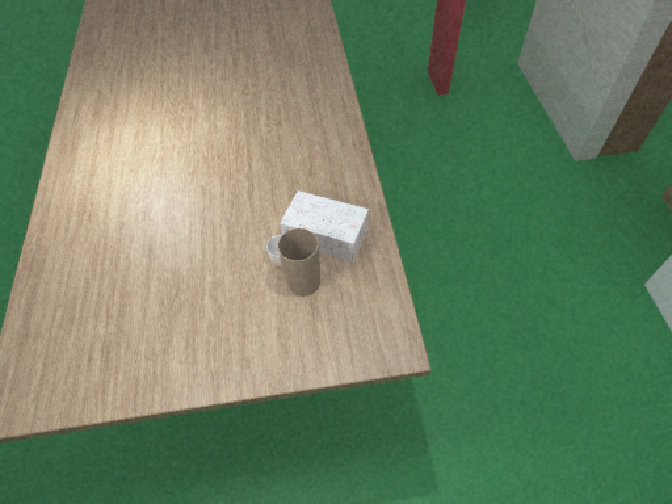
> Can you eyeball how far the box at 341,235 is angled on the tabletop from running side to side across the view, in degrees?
20
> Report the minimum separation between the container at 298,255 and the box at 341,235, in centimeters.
4.8
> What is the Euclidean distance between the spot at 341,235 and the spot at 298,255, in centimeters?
10.6
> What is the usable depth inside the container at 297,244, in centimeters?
14.6
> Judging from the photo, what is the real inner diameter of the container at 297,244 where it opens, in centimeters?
8.0
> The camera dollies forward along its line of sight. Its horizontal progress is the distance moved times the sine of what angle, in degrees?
35
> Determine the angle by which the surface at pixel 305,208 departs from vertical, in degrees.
90
